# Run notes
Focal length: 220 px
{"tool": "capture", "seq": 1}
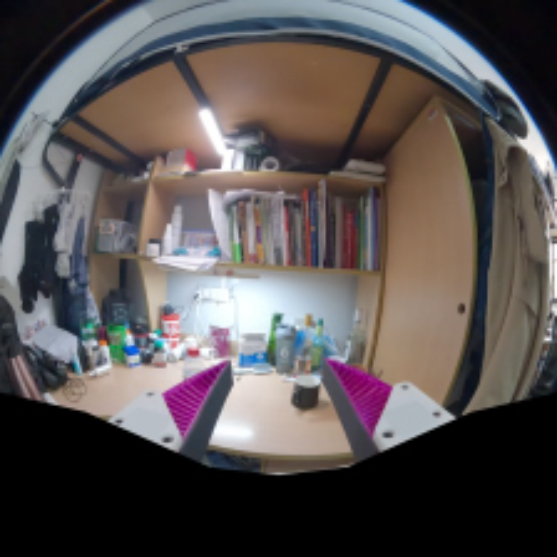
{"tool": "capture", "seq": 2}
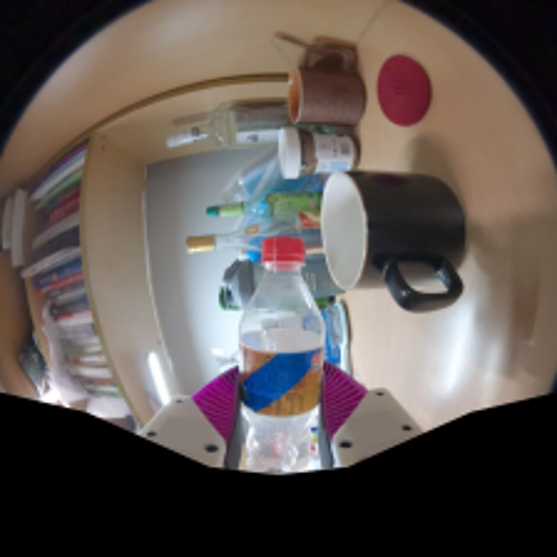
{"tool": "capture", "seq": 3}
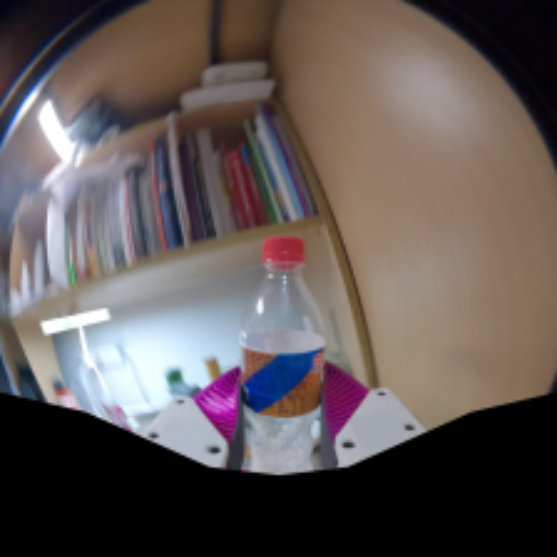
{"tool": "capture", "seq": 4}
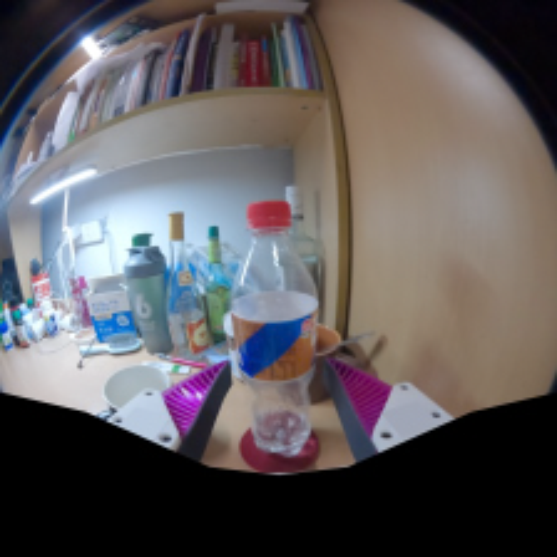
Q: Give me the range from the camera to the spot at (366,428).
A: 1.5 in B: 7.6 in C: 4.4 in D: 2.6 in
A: D: 2.6 in
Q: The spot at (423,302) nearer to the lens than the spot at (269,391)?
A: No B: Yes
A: A: No
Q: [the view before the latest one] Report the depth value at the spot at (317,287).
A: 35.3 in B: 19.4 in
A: B: 19.4 in
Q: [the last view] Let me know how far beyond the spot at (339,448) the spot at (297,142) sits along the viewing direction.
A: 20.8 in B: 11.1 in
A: B: 11.1 in
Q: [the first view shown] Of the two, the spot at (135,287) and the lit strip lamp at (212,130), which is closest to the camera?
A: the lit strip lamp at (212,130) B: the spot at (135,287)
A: A: the lit strip lamp at (212,130)
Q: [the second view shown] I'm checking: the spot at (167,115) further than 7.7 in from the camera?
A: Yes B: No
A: A: Yes
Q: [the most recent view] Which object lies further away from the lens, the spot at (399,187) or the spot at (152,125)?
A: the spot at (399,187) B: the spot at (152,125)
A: B: the spot at (152,125)
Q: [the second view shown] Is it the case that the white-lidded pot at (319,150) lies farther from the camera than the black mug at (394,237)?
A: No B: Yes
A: B: Yes
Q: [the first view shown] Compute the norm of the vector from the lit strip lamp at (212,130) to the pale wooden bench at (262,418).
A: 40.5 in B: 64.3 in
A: A: 40.5 in
